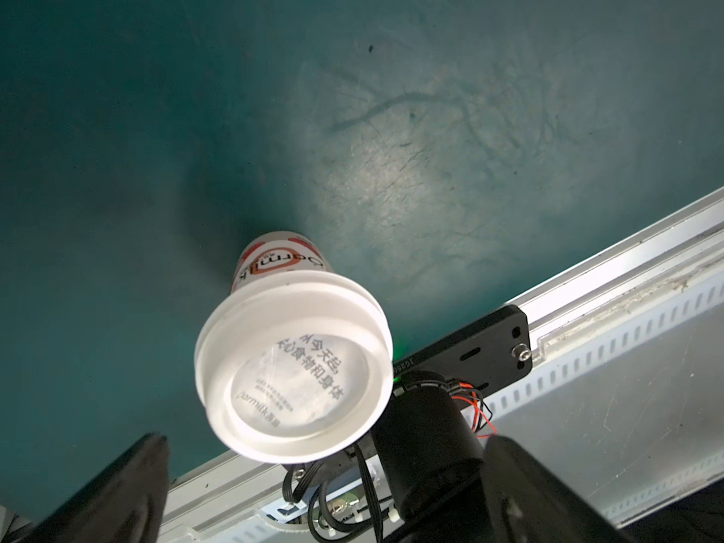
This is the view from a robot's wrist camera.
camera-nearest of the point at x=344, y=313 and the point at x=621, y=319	point at x=344, y=313
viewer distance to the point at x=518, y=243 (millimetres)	215
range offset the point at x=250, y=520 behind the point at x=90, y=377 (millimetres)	98
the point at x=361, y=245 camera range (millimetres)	180
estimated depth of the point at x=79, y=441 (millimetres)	181
